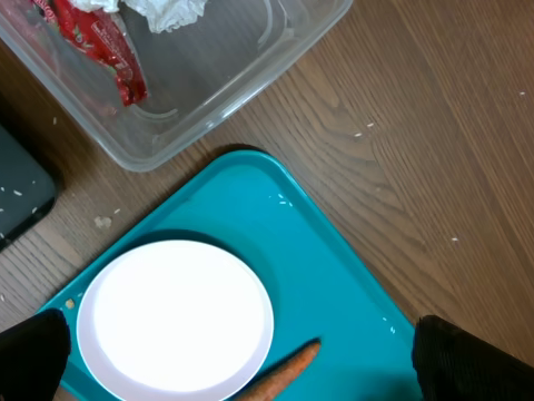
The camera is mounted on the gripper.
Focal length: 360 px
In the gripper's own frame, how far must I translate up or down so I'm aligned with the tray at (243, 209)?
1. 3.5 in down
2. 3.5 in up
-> 1. 3.5 in down
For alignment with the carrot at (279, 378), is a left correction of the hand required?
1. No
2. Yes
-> 1. No
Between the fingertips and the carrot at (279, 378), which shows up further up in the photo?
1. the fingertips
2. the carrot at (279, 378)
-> 1. the fingertips
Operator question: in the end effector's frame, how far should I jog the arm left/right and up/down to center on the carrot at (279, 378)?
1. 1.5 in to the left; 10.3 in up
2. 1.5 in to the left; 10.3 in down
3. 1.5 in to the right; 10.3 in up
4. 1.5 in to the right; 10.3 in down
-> 4. 1.5 in to the right; 10.3 in down
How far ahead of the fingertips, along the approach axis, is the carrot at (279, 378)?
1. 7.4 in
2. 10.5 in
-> 1. 7.4 in
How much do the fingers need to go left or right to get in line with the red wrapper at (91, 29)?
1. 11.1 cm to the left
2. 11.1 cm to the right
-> 1. 11.1 cm to the left
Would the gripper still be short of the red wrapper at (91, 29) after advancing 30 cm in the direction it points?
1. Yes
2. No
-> 2. No
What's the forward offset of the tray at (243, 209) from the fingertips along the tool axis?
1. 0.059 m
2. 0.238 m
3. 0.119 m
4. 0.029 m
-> 2. 0.238 m
